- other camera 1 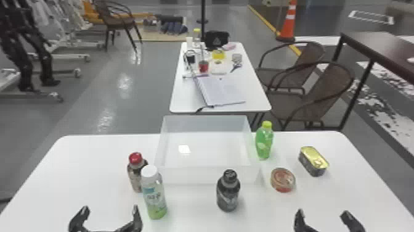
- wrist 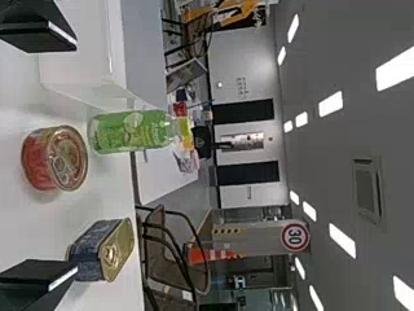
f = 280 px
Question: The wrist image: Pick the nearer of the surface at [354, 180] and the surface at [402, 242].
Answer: The surface at [402, 242].

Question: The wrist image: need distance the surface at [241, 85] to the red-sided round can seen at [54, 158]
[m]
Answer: Approx. 7.19 metres.

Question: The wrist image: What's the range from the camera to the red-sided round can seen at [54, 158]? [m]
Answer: Approx. 0.30 metres.

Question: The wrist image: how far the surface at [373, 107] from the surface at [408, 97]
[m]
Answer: Approx. 0.63 metres.

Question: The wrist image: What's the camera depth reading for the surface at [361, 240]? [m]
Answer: Approx. 3.71 metres.

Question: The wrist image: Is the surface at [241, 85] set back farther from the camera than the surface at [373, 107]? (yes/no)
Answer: Yes.

